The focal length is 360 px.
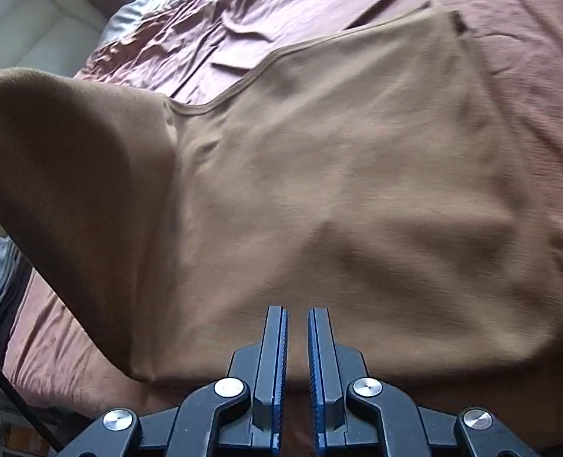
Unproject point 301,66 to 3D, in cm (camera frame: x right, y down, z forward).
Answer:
(1.6, -13.6, 29.3)

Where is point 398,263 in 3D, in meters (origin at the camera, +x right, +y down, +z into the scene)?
(0.055, 0.016, 0.169)

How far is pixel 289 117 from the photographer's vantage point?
272mm

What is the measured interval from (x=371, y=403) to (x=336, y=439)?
0.01m

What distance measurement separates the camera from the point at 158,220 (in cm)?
28.0

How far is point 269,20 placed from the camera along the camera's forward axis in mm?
487

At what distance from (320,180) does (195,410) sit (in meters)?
0.17

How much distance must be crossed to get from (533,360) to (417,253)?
7.4 cm

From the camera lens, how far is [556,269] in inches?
5.08

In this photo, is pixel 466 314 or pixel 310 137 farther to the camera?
pixel 310 137

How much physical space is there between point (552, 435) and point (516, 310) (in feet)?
0.20

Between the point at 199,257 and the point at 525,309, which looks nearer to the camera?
the point at 525,309

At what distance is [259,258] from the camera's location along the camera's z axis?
220mm

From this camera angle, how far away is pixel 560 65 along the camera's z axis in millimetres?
173

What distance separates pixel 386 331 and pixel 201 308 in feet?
0.38

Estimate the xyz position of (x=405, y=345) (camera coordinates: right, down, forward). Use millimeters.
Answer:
(54, 51, 150)

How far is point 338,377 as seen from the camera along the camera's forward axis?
0.285 feet

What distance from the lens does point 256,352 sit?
0.325 feet

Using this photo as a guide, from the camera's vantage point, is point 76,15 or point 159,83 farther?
point 76,15

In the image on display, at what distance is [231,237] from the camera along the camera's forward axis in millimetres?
244

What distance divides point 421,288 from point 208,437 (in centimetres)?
12.4

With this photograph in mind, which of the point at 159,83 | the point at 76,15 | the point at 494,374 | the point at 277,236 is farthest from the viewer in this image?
the point at 76,15

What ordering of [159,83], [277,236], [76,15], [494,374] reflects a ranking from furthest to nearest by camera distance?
[76,15] > [159,83] > [277,236] > [494,374]
